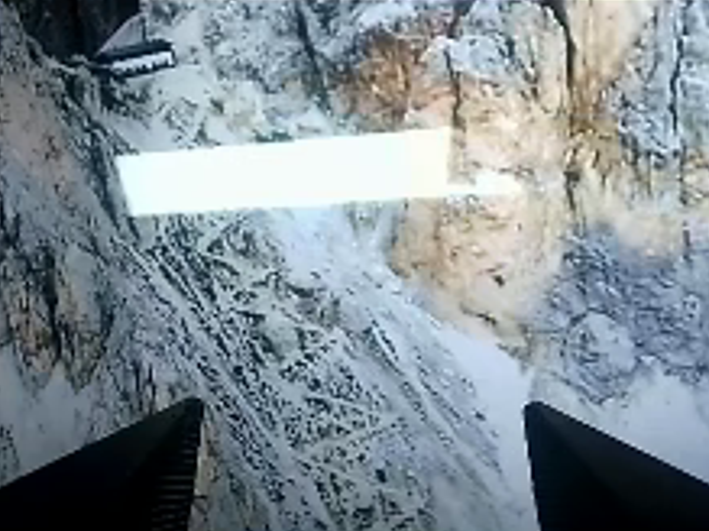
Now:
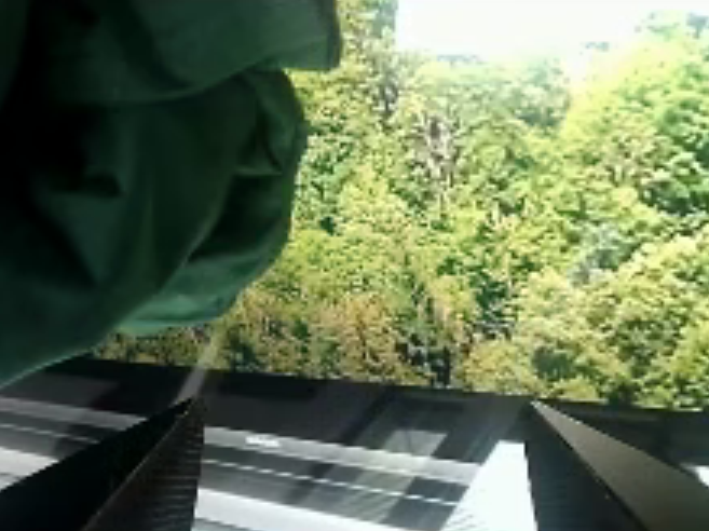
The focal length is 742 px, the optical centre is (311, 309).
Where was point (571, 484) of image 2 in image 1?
on the gripper
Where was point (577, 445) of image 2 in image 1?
on the gripper
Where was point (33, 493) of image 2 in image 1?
on the gripper
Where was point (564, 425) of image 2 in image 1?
on the gripper
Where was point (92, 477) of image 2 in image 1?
on the gripper
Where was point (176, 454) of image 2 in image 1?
on the gripper
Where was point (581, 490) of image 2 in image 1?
on the gripper
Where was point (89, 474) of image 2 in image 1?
on the gripper
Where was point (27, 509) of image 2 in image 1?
on the gripper
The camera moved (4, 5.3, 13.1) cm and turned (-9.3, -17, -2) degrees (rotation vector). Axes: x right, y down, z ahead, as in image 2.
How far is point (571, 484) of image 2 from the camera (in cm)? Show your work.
In image 1: it moves with the camera, so can't triangulate
Depth ≈ 14.5 cm
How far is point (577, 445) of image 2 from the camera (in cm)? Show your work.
In image 1: it moves with the camera, so can't triangulate
Depth ≈ 14.2 cm
